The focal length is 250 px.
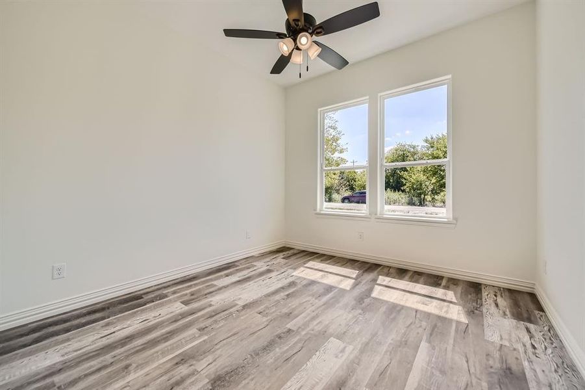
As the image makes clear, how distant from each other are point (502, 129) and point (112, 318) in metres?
4.14

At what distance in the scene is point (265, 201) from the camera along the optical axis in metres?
4.15

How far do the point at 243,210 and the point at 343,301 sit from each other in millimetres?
2039

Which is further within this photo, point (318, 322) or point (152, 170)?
point (152, 170)

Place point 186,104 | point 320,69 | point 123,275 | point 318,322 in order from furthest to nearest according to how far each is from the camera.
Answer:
1. point 320,69
2. point 186,104
3. point 123,275
4. point 318,322

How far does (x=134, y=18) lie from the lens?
2.56 metres

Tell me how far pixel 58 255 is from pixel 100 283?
1.40ft

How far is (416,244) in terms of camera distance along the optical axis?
10.3 feet

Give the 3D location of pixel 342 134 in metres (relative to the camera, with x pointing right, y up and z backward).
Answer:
(0.81, 0.99, -3.98)

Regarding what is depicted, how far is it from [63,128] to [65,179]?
0.44 m

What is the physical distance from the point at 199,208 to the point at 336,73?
2.92 metres

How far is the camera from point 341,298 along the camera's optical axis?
2.39 m

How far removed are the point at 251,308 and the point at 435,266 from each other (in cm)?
229

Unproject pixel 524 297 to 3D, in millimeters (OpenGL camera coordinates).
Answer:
(2246, -991, -2377)

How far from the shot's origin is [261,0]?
95.6 inches

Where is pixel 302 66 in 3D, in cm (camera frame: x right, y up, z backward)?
(15, 196, -374)

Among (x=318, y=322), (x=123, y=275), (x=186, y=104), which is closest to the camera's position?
(x=318, y=322)

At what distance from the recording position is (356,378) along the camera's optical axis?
1.37m

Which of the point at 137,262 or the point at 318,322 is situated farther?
the point at 137,262

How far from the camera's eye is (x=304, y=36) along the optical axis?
2.16m

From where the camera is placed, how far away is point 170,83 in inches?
113

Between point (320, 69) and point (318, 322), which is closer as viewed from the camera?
point (318, 322)

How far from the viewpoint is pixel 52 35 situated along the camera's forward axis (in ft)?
6.79
